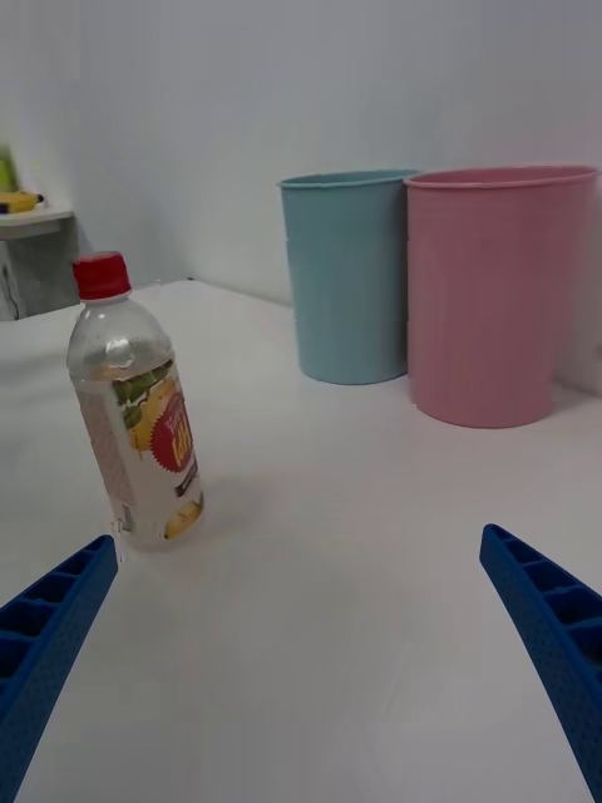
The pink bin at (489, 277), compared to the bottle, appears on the right side in the image.
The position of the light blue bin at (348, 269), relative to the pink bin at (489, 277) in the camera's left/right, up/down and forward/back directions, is 0.108 m to the left, 0.037 m up and 0.110 m forward.
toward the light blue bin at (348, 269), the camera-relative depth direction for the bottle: farther
